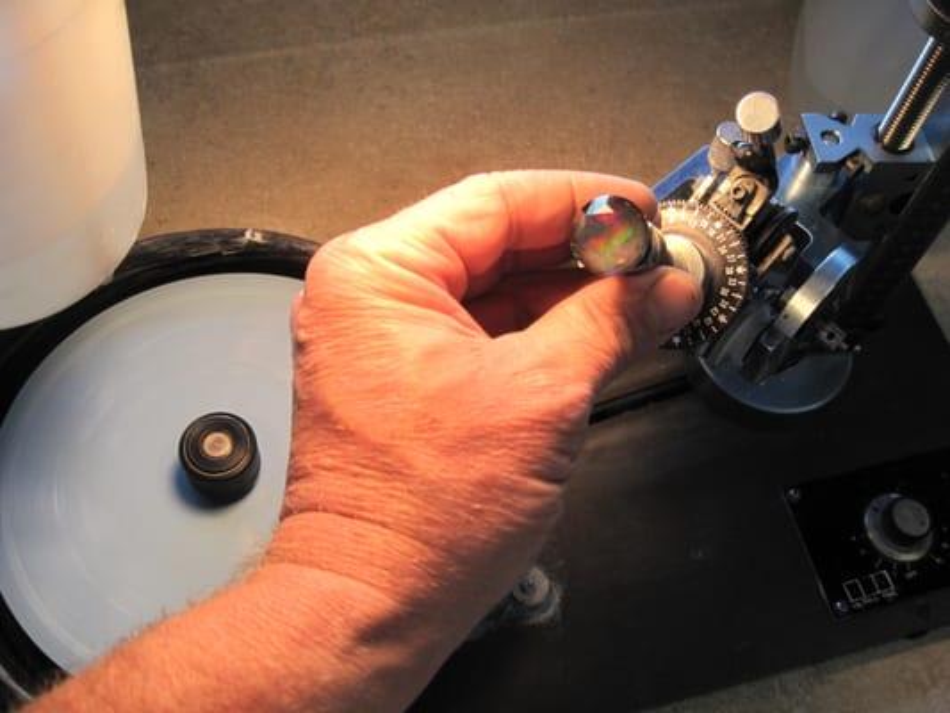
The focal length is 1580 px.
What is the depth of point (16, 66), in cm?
63.5
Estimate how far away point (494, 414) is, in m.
0.596
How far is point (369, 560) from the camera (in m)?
0.583
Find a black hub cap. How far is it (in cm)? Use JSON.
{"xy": [220, 457], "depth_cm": 76.3}
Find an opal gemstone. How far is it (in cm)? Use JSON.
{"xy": [610, 236], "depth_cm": 58.0}
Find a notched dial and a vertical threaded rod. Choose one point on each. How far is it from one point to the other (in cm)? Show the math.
Notched dial: pixel (715, 266), depth ~ 66.2 cm
Vertical threaded rod: pixel (915, 98), depth ~ 64.9 cm
Offset across the image ~ 10.5 cm
Depth offset = 66.2 - 64.9 = 1.3 cm
Total distance = sqrt(offset across the image**2 + depth offset**2) = sqrt(10.5**2 + 1.3**2) = 10.6 cm
